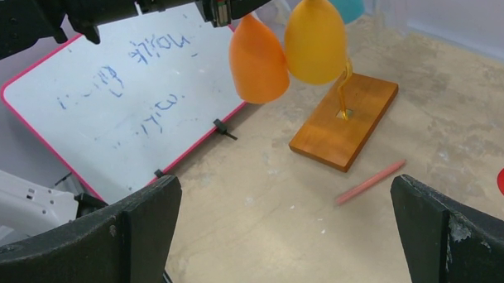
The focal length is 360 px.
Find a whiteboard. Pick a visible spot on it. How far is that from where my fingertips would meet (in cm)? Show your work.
Where the fingertips would meet: at (284, 181), depth ≈ 15.0 cm
Whiteboard: at (120, 101), depth ≈ 67.8 cm
Forward = object depth - fingertip depth = 67.8 - 15.0 = 52.8 cm
Right of the fingertips ≈ -31.8 cm
Down from the fingertips ≈ -9.8 cm
Total distance = sqrt(forward^2 + right^2 + down^2) = sqrt(52.8^2 + (-31.8)^2 + (-9.8)^2) = 62.4 cm
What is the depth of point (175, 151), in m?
0.71
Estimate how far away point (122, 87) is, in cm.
68.1
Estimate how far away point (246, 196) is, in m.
0.65
